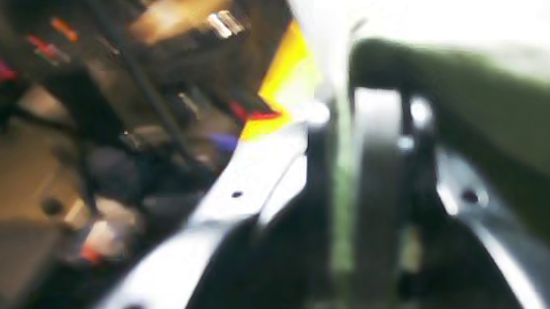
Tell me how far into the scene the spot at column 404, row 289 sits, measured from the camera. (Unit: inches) 3.8
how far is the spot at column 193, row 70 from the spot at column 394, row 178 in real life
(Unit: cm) 94.0
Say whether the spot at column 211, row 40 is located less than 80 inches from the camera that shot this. yes
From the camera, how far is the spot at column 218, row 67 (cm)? 99.0
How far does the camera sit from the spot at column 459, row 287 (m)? 0.079
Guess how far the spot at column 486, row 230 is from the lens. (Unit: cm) 7.3
